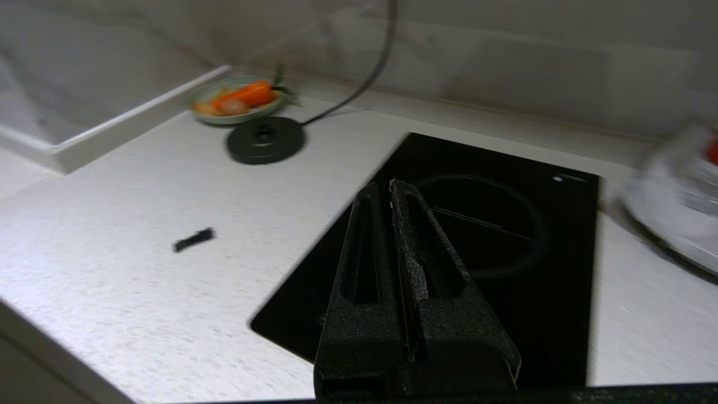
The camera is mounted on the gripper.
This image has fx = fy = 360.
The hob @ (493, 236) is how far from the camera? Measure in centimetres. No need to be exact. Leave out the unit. 44
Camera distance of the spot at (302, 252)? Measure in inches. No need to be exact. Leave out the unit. 17
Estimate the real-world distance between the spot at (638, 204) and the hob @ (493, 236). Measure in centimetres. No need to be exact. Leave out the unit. 17
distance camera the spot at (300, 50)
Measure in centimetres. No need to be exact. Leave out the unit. 73
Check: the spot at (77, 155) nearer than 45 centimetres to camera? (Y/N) N.
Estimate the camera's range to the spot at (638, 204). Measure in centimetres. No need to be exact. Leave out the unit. 43
